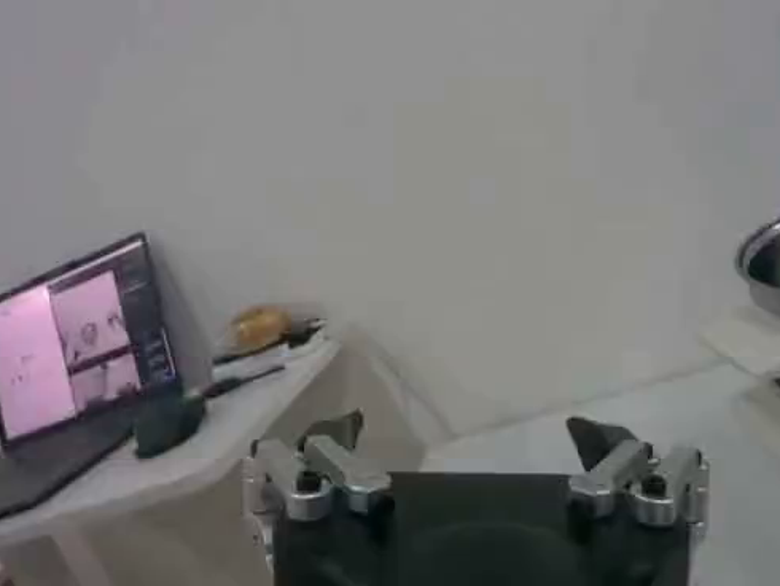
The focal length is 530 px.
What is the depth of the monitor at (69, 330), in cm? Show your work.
True span ~ 24.1 cm
Endpoints: (49, 273), (98, 408)
Apparent span = sqrt((98 - 49)**2 + (408 - 273)**2) = 144 px
Depth = focal length * true span / apparent span = 530 * 24.1 / 144 = 88.7 cm
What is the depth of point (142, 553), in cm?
96.0
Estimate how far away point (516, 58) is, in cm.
64.1
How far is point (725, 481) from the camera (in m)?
0.495
